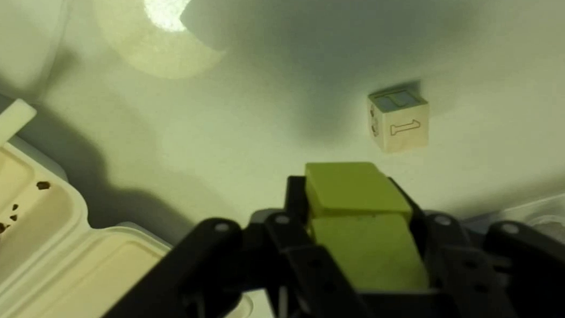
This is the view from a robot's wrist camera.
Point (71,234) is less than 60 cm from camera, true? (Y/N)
Y
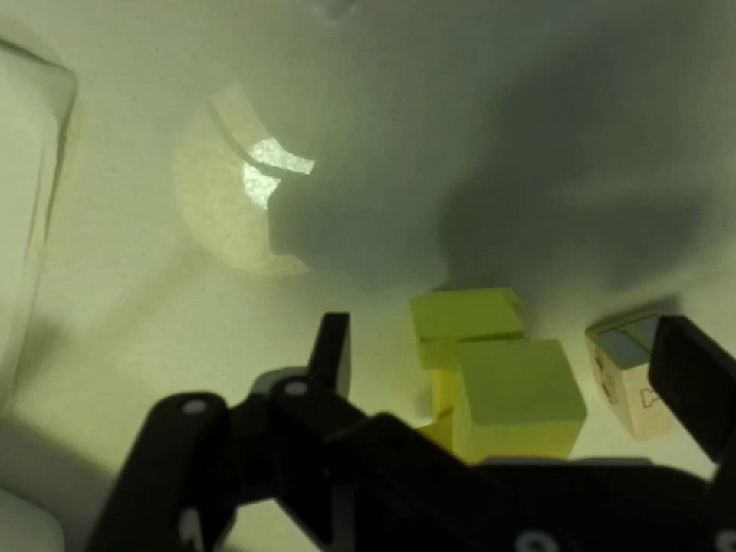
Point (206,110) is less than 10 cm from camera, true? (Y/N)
N
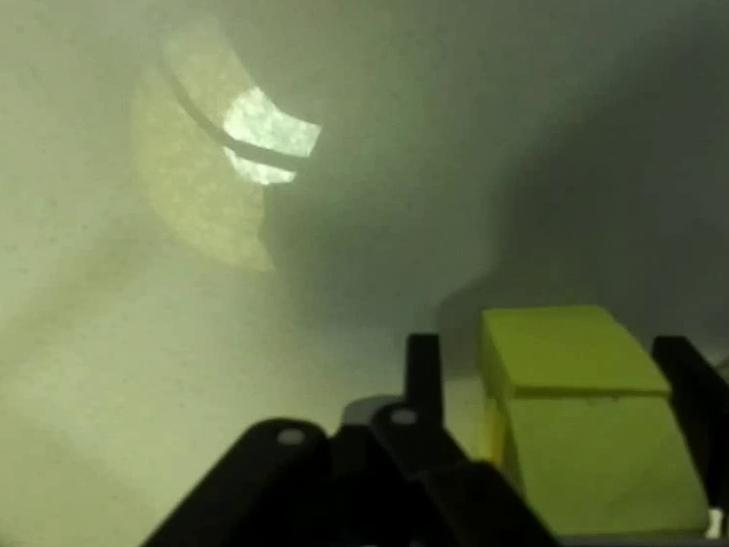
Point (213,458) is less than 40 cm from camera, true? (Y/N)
Y
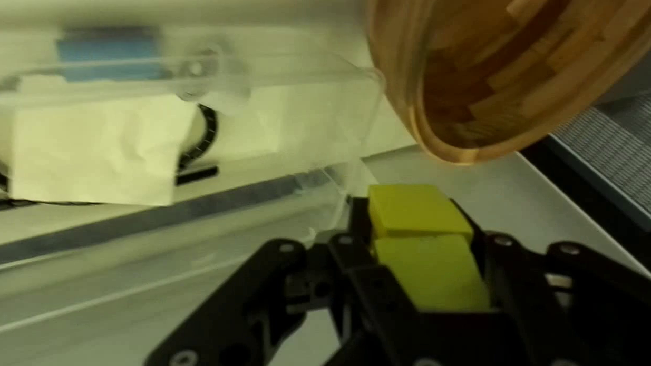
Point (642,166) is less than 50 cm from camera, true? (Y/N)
N
